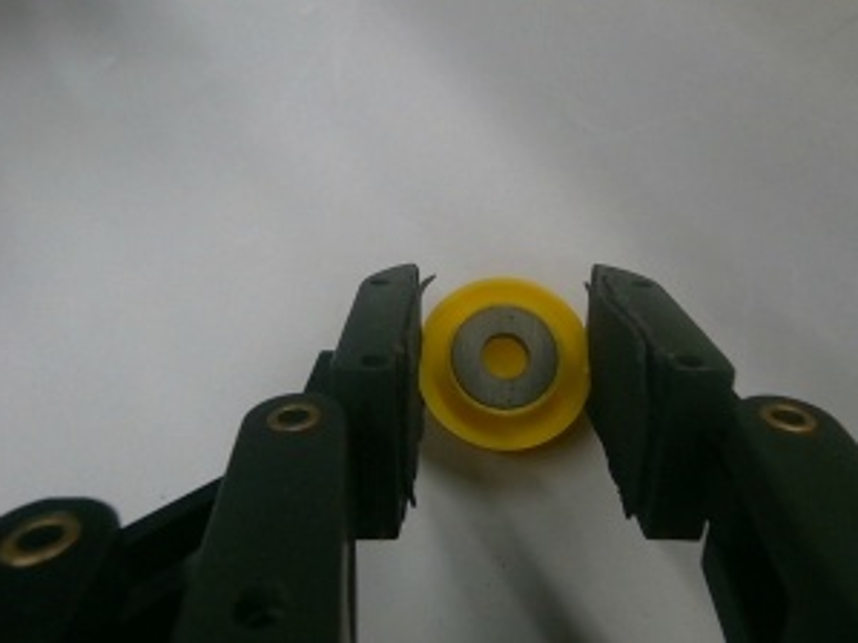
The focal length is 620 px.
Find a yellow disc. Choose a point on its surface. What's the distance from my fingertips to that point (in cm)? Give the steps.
Where the fingertips would meet: at (504, 352), depth ~ 11.2 cm
Yellow disc: at (503, 383), depth ~ 9.0 cm
Ahead = object depth - fingertip depth = 9.0 - 11.2 = -2.2 cm
Right of the fingertips ~ -0.2 cm
Down from the fingertips ~ 0.3 cm
Straight-line distance = sqrt(ahead**2 + right**2 + down**2) = sqrt((-2.2)**2 + (-0.2)**2 + 0.3**2) = 2.2 cm
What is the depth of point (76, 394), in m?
0.116
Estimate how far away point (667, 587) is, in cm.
9.7
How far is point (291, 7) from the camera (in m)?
0.179
